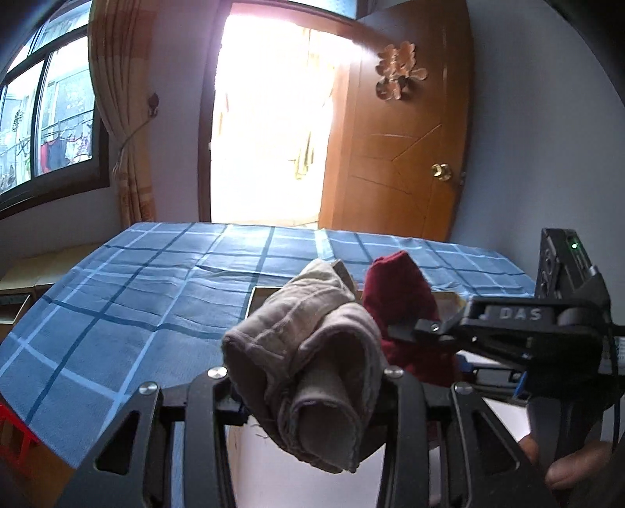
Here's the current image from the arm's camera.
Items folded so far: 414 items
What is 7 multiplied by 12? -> 84
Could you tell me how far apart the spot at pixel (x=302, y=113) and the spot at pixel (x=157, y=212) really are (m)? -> Close to 1.384 metres.
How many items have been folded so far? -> So far, 414 items have been folded.
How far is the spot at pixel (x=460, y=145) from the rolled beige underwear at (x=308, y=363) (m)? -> roughly 0.919 metres
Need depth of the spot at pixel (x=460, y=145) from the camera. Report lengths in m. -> Roughly 0.646 metres.
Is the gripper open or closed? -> Partly open, with its fingers apart
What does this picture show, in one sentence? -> A black gripper is in front of a beige cloth bundle and a dark red one, with a blue checked surface and an open wooden door behind them.
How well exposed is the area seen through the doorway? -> Overexposed, almost pure white
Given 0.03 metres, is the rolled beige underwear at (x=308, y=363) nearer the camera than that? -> No
